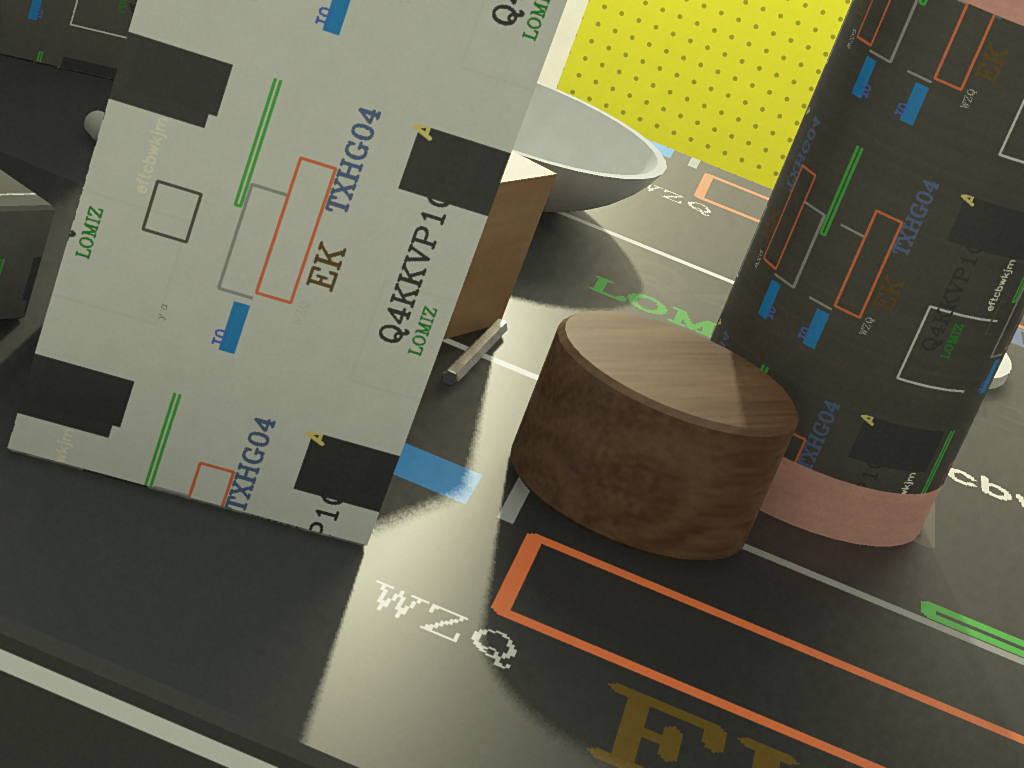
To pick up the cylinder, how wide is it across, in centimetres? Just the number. 5.7
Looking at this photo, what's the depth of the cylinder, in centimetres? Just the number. 44.2
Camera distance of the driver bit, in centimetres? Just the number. 51.8
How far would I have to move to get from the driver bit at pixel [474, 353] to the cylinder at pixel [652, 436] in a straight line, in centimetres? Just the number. 8.8
